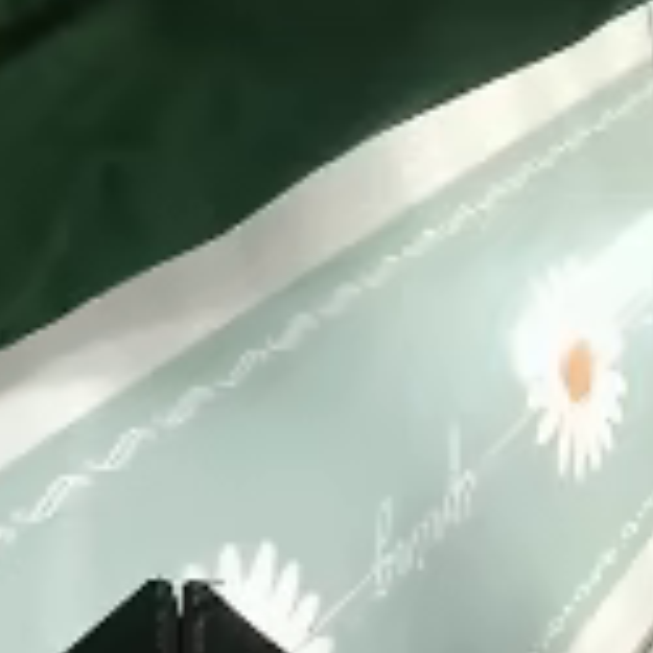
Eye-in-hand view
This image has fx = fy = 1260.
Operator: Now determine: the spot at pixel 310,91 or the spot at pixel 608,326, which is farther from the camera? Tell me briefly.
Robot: Probably the spot at pixel 608,326.
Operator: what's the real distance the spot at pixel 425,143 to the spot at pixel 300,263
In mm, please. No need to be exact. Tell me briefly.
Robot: Roughly 115 millimeters in a straight line.
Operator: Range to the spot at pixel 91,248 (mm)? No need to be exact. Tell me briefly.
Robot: The spot at pixel 91,248 sits about 407 millimeters away.
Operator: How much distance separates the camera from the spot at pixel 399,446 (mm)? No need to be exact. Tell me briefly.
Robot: Estimated at 566 millimeters.
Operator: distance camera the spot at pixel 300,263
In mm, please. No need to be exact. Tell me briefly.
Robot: Its depth is about 517 millimeters.
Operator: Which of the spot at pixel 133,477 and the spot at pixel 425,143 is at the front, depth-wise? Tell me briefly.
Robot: The spot at pixel 133,477 is in front.
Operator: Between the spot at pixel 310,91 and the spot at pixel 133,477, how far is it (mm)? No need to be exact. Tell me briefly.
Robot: I get 143 millimeters.
